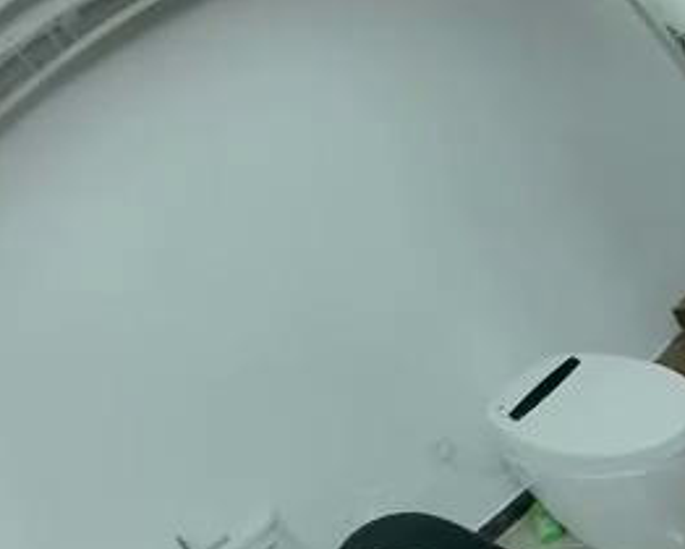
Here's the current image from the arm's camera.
How far is point (x=58, y=171) from where the picture was taken? Round it.
=> 1.4m.
Quick one: the rounded toilet nearer the lens than point (x=349, y=64)? (yes/no)
=> Yes.
How far away from the viewer does point (x=74, y=474) sit? Round it.
=> 1.1m.
